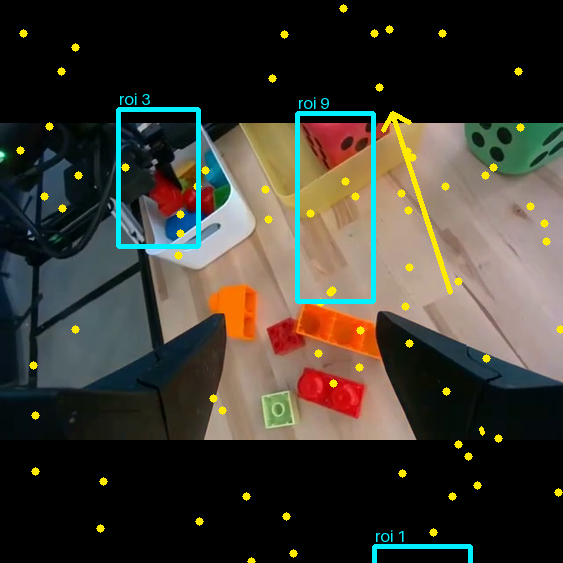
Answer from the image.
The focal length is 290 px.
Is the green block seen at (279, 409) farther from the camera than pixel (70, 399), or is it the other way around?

Farther: the green block seen at (279, 409)

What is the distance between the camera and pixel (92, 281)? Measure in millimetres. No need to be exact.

Estimated at 1850 mm.

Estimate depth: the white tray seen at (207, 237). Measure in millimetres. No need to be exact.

365 mm, roughly.

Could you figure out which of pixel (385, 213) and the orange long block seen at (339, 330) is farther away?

Pixel (385, 213).

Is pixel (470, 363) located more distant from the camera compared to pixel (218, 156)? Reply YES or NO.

NO

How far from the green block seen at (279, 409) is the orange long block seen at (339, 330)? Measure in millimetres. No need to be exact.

About 104 mm apart.

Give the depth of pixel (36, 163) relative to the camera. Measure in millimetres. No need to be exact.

The camera is 298 mm from pixel (36, 163).

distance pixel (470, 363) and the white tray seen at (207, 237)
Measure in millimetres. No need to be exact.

336 mm

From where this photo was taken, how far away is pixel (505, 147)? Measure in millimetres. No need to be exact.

About 269 mm.

